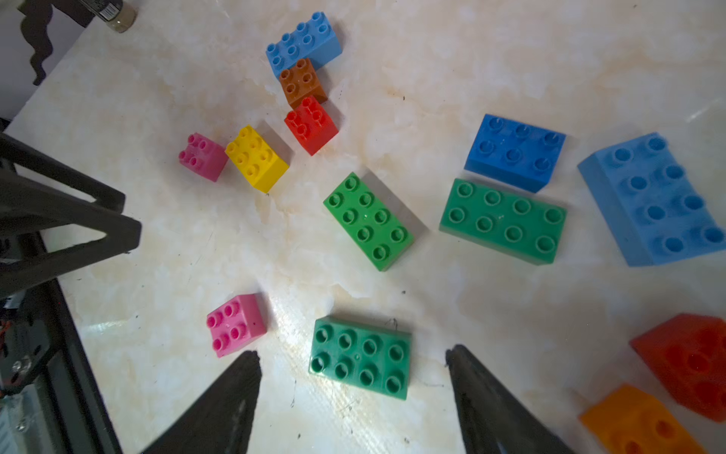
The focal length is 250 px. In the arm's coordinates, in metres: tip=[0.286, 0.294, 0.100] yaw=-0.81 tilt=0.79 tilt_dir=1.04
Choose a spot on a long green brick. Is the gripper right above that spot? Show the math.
Long green brick: at (361, 355)
Where the gripper would land: (386, 341)
Offset right in the picture ≈ -0.017 m
Offset up in the picture ≈ -0.009 m
Picture right, in the arm's axes = (cos(yaw), sin(yaw)) = (cos(-0.81), sin(-0.81)) = (0.689, -0.724)
Picture up, in the arm's axes = (-sin(yaw), cos(yaw)) = (0.724, 0.689)
Move = offset right × picture right + offset up × picture up = -0.017 × (0.689, -0.724) + (-0.009) × (0.724, 0.689) = (-0.018, 0.006) m
New position = tip + move = (0.286, 0.294) + (-0.018, 0.006) = (0.268, 0.300) m
Length of the move = √((-0.018)² + 0.006²) = 0.019 m
Lined up (within 0.02 m)? 0.019 < 0.02, so yes
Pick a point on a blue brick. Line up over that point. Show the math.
Blue brick: at (515, 150)
Where the gripper would land: (386, 341)
Offset right in the picture ≈ 0.086 m
Offset up in the picture ≈ 0.109 m
Picture right, in the arm's axes = (cos(yaw), sin(yaw)) = (cos(-0.81), sin(-0.81)) = (0.689, -0.724)
Picture up, in the arm's axes = (-sin(yaw), cos(yaw)) = (0.724, 0.689)
Move = offset right × picture right + offset up × picture up = 0.086 × (0.689, -0.724) + 0.109 × (0.724, 0.689) = (0.138, 0.013) m
New position = tip + move = (0.286, 0.294) + (0.138, 0.013) = (0.424, 0.307) m
Length of the move = √(0.138² + 0.013²) = 0.139 m
Lined up to begin with (within 0.02 m)? 0.139 ≥ 0.02, so no
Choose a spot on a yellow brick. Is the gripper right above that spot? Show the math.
Yellow brick: at (250, 153)
Where the gripper would land: (386, 341)
Offset right in the picture ≈ -0.116 m
Offset up in the picture ≈ 0.136 m
Picture right, in the arm's axes = (cos(yaw), sin(yaw)) = (cos(-0.81), sin(-0.81)) = (0.689, -0.724)
Picture up, in the arm's axes = (-sin(yaw), cos(yaw)) = (0.724, 0.689)
Move = offset right × picture right + offset up × picture up = -0.116 × (0.689, -0.724) + 0.136 × (0.724, 0.689) = (0.019, 0.178) m
New position = tip + move = (0.286, 0.294) + (0.019, 0.178) = (0.305, 0.472) m
Length of the move = √(0.019² + 0.178²) = 0.179 m
Lined up (within 0.02 m)? 0.179 ≥ 0.02, so no
